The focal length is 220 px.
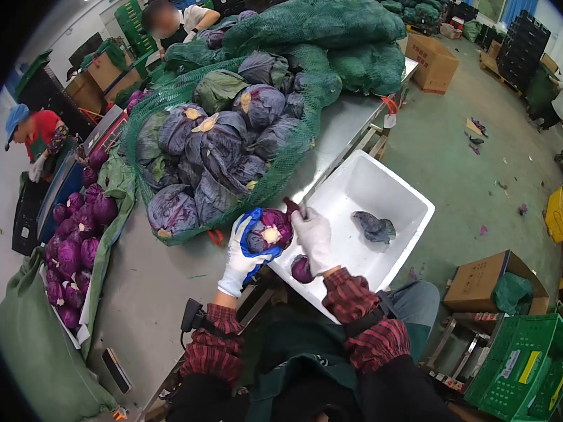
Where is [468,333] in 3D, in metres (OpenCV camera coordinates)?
(1.170, 0.778, 0.813)

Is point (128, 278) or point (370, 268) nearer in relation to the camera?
point (128, 278)

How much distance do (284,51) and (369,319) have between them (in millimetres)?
764

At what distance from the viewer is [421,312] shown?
1.399ft

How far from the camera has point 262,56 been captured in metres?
0.49

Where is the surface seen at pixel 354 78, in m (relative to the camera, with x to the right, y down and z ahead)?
(0.231, -0.449, 0.596)

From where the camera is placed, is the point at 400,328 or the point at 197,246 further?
the point at 197,246

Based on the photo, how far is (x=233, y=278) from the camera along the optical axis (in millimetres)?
403

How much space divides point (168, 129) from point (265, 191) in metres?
0.29

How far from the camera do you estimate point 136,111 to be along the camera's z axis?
526 mm

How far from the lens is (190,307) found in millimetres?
375

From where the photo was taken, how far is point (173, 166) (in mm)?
549

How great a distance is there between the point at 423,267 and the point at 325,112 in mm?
1191

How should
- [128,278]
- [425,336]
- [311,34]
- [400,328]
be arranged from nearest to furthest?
[400,328] < [425,336] < [311,34] < [128,278]

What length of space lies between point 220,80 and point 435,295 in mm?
799

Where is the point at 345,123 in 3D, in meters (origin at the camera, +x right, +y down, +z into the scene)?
(0.196, -0.280, 0.628)

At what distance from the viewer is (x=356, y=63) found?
1.830ft

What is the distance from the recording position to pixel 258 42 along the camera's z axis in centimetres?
51.2

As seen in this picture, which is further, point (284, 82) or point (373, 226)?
point (373, 226)

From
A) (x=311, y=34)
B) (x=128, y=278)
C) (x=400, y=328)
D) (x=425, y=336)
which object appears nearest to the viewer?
(x=400, y=328)

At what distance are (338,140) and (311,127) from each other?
131 mm

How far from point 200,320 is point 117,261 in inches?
19.04

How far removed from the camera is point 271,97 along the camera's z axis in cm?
46.0
